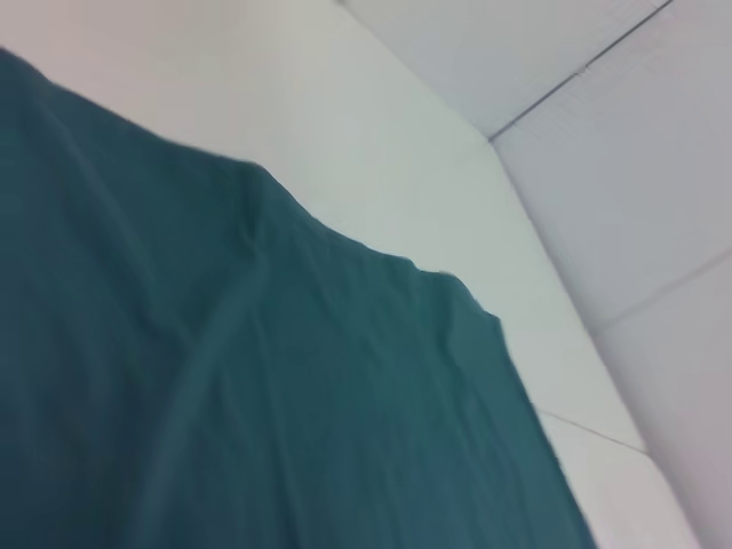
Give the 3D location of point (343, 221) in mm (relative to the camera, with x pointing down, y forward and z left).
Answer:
(-48, 565, 12)

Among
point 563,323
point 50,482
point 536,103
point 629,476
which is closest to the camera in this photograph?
point 50,482

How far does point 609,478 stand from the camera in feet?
2.336

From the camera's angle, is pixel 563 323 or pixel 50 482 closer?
pixel 50 482

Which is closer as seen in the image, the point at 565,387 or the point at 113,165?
the point at 113,165

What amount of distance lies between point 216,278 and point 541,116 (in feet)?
2.909

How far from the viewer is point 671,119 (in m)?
1.001

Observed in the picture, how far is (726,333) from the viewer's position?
88.1 cm

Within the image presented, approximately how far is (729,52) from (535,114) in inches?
11.27

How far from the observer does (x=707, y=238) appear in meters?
0.930

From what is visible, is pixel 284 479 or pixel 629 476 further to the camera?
pixel 629 476

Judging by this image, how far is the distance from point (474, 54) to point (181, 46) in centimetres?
62.8

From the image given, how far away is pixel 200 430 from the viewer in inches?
12.54

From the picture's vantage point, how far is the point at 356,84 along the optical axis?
79.6 centimetres

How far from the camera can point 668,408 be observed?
2.948 feet

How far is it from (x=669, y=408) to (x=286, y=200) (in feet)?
2.146

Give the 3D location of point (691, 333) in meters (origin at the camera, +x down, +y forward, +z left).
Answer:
(0.069, 0.908, -0.429)

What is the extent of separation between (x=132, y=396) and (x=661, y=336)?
807mm

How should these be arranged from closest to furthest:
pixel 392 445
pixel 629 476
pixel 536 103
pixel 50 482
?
pixel 50 482 → pixel 392 445 → pixel 629 476 → pixel 536 103

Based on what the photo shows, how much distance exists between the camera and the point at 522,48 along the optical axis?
1056 millimetres

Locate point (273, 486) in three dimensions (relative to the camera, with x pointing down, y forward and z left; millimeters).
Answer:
(100, 336, 41)

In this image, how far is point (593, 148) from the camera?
106.9 cm

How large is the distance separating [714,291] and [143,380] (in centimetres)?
81.7
